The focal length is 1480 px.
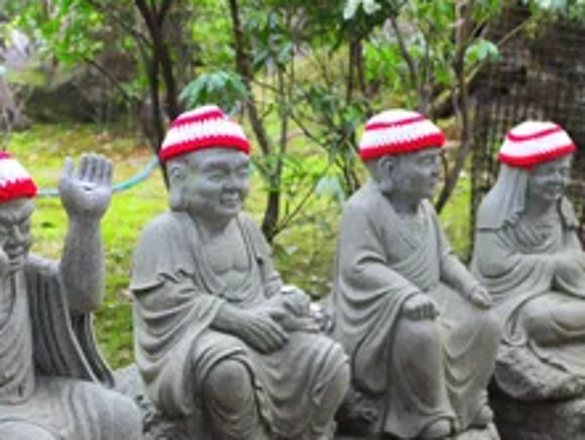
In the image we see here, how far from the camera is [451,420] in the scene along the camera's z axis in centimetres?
619

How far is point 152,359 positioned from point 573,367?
237 cm

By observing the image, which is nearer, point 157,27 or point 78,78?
point 157,27

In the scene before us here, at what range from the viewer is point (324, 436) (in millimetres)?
5603

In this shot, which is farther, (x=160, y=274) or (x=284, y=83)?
(x=284, y=83)

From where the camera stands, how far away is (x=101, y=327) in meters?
7.97

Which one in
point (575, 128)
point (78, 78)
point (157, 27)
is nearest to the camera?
point (157, 27)

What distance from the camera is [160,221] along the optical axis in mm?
5432

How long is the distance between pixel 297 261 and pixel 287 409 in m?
4.13

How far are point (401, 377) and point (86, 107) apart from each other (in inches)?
359

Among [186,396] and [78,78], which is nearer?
[186,396]

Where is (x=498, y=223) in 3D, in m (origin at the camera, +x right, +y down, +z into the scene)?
(0.97, 0.02, 7.01)

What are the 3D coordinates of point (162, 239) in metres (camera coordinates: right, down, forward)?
(-0.47, 0.07, 5.37)

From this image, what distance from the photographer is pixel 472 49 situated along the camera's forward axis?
7994 millimetres

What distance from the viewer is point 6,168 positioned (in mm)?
4377

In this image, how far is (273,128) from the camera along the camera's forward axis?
499 inches

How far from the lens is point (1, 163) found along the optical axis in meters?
4.38

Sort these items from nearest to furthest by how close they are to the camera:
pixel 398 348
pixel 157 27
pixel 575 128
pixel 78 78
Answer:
pixel 398 348, pixel 157 27, pixel 575 128, pixel 78 78

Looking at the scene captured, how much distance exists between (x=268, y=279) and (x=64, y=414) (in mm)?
1336

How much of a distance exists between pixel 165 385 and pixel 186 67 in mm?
4698

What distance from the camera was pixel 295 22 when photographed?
8.52 meters

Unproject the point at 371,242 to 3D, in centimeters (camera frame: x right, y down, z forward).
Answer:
(33, 10, 623)

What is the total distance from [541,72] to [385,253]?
159 inches
